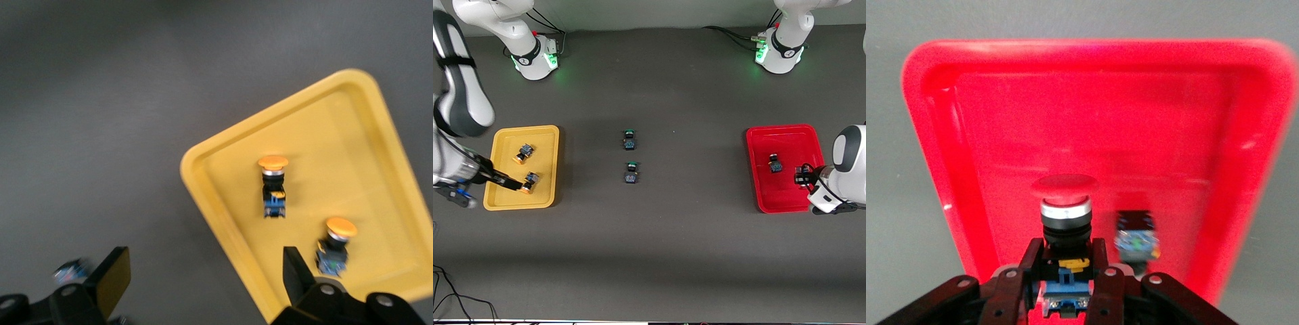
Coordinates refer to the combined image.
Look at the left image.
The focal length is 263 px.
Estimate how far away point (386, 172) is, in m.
0.35
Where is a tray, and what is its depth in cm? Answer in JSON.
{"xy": [223, 195], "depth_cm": 38.6}
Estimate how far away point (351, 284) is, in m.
0.40
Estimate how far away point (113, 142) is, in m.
0.39
